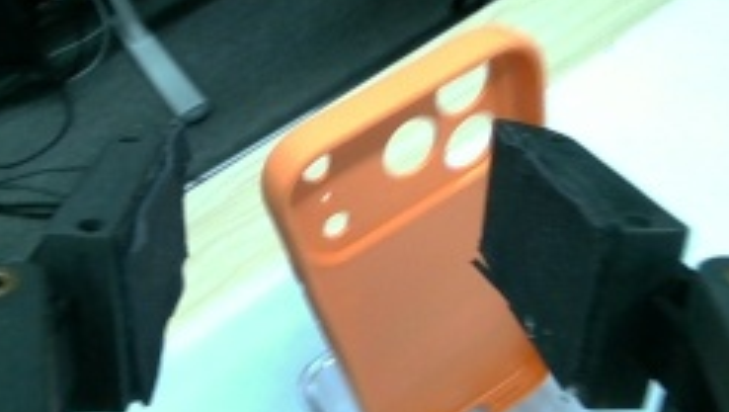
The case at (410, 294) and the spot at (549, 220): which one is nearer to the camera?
The spot at (549, 220).

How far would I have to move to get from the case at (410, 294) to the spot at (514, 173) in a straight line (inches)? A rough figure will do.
Approximately 4 in.

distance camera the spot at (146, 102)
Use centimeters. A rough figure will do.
Approximately 141 cm.

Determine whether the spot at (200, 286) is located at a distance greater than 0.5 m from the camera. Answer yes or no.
No.

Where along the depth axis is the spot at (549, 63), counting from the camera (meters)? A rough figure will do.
Approximately 0.40 m.

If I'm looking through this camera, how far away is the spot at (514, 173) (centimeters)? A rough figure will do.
Approximately 10 cm.

